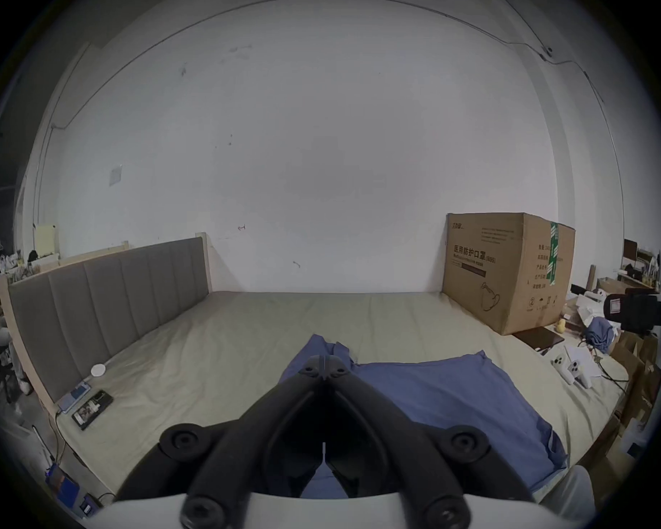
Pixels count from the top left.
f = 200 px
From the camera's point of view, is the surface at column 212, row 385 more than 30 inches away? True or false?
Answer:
false
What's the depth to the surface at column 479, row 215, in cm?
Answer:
80.3 centimetres
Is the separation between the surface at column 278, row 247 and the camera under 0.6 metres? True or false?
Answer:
false
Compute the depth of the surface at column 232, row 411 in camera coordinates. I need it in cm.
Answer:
33.9 centimetres
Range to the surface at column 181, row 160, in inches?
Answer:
40.6 inches
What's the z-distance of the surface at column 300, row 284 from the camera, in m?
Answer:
1.187 metres
